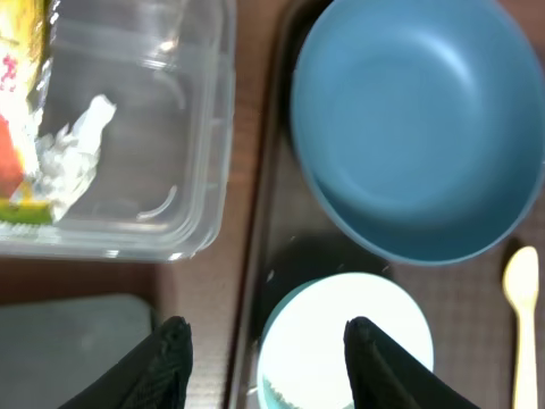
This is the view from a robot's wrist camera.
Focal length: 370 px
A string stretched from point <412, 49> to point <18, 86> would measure 27.7 cm.
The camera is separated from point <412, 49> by 30.1 cm.
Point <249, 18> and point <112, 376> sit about 27.5 cm from each other.
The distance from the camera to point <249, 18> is 27.8 cm.
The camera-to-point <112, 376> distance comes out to 6.2 cm.
